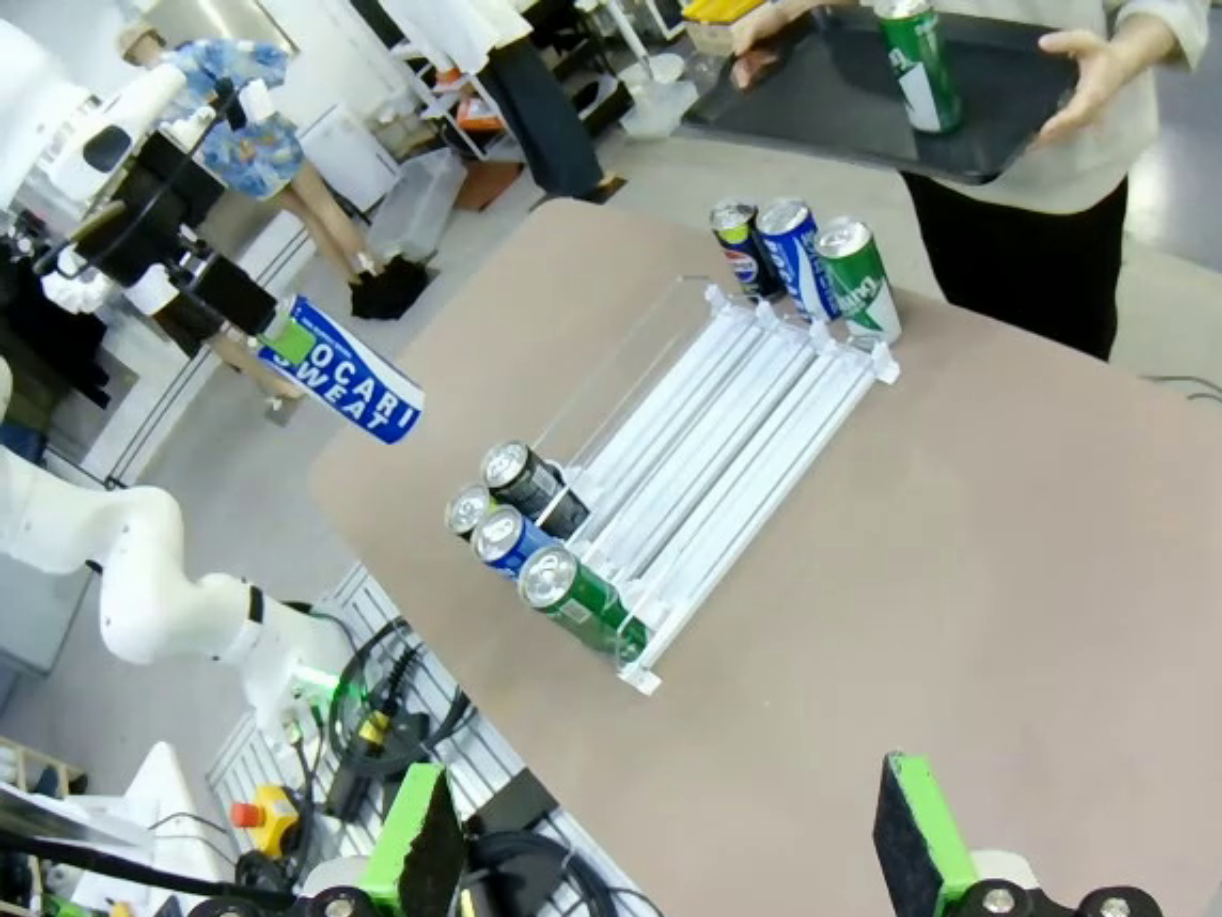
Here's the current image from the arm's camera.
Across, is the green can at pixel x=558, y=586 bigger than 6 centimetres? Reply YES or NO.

NO.

